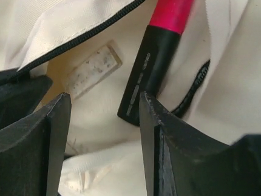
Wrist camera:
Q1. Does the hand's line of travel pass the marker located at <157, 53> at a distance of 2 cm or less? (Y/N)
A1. N.

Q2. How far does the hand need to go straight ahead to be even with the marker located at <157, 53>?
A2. 0.044 m.

